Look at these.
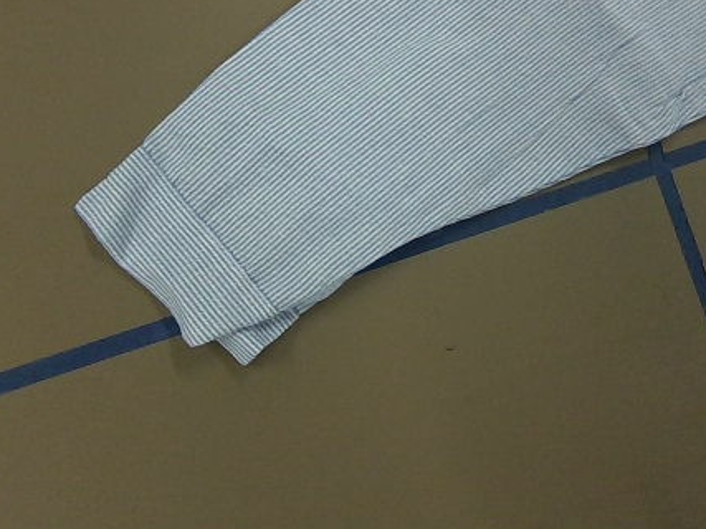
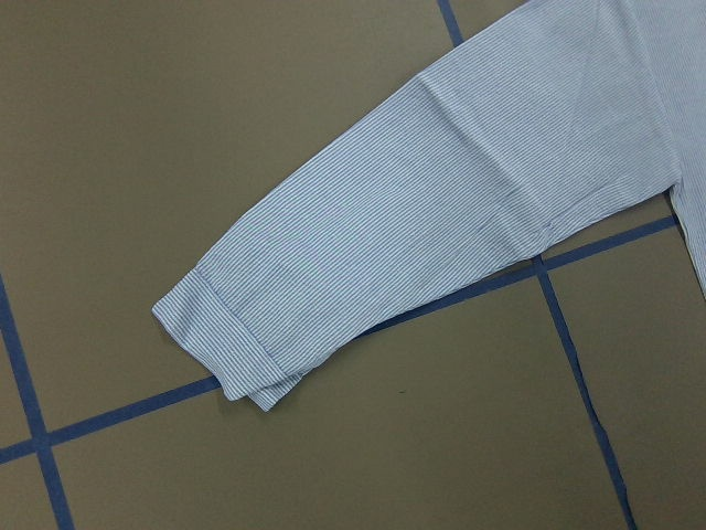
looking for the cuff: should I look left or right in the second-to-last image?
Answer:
Left.
